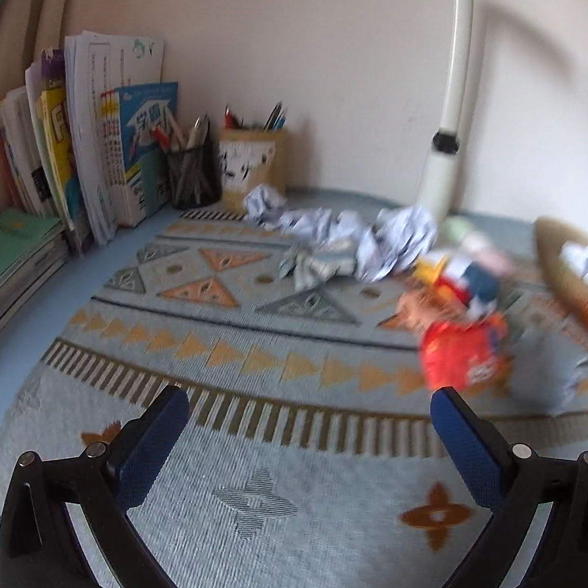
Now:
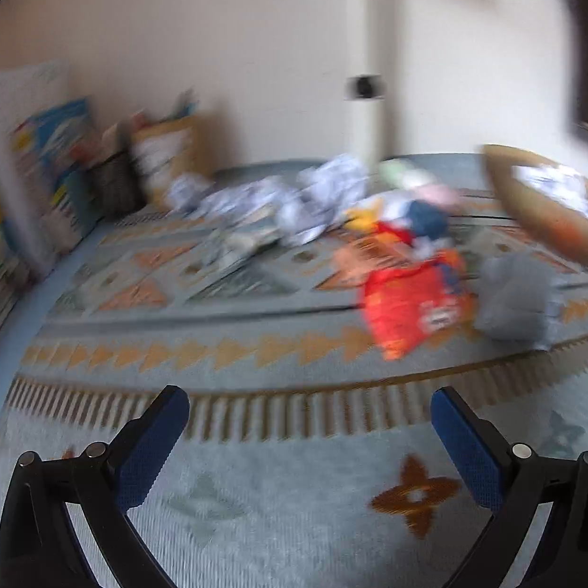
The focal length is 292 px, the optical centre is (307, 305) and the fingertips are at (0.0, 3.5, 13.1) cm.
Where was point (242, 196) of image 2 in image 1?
[318, 221]
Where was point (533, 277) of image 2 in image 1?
[561, 350]
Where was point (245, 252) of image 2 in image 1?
[319, 277]
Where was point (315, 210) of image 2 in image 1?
[386, 252]
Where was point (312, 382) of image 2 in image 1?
[369, 407]
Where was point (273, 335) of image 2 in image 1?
[337, 359]
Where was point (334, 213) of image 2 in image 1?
[401, 258]
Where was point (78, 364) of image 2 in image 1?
[135, 343]
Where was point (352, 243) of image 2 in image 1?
[415, 291]
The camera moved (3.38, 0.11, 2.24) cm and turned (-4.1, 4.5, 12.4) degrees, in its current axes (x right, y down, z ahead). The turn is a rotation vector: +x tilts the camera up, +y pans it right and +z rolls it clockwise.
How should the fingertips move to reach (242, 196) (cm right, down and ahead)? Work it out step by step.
Same point in image 1: (318, 221)
Lens distortion: too large to triangulate
Estimated depth ≈ 25.3 cm
Right of the camera ≈ -6.0 cm
Down from the camera ≈ -10.2 cm
Offset = (right, down, depth) − fingertips = (-6.0, -10.2, 25.3) − (0.0, 3.5, 13.1) = (-6.0, -13.7, 12.2) cm
Between the fingers? no
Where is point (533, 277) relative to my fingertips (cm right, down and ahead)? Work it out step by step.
Same point in image 1: (561, 350)
Lens distortion: too large to triangulate
Estimated depth ≈ 13.9 cm
Right of the camera ≈ 13.9 cm
Down from the camera ≈ -1.7 cm
Offset = (right, down, depth) − fingertips = (13.9, -1.7, 13.9) − (0.0, 3.5, 13.1) = (13.9, -5.2, 0.8) cm
Between the fingers? no
